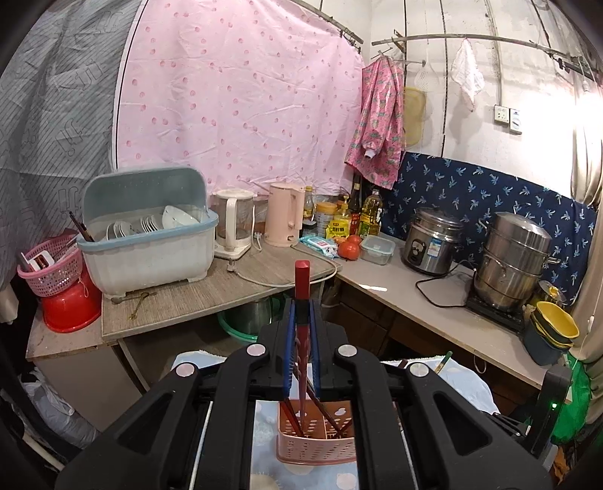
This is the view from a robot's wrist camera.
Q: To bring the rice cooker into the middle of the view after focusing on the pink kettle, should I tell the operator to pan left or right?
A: right
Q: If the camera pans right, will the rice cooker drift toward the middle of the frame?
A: yes
